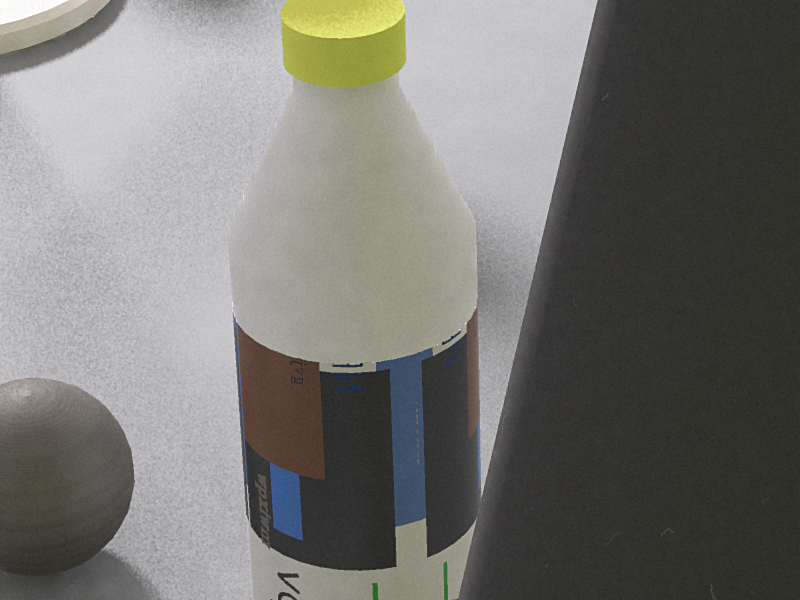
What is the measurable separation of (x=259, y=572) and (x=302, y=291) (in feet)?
0.318

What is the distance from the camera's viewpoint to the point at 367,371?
0.724 m

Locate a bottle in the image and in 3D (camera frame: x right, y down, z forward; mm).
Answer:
(355, 328), at (-11, 7, 718)

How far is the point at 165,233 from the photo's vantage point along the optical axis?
1022 millimetres

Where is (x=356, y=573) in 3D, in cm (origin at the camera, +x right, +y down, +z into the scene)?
(-1.1, 7.0, 75.6)

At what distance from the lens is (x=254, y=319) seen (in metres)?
0.730

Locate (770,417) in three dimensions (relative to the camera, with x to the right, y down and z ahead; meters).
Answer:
(0.044, 0.014, 0.347)

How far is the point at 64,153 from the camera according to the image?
107.5 centimetres

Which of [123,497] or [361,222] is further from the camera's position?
[123,497]

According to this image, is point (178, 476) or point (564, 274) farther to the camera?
point (178, 476)

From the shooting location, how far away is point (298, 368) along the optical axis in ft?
2.386

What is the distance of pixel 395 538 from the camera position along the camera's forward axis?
0.752 m

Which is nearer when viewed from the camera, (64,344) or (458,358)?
(458,358)

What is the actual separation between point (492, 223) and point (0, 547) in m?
0.262

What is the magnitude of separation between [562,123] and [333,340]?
14.96 inches

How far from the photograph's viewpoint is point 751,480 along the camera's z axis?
0.351 metres

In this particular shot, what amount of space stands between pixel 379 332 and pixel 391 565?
7.0 centimetres

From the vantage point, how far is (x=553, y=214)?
0.366 metres
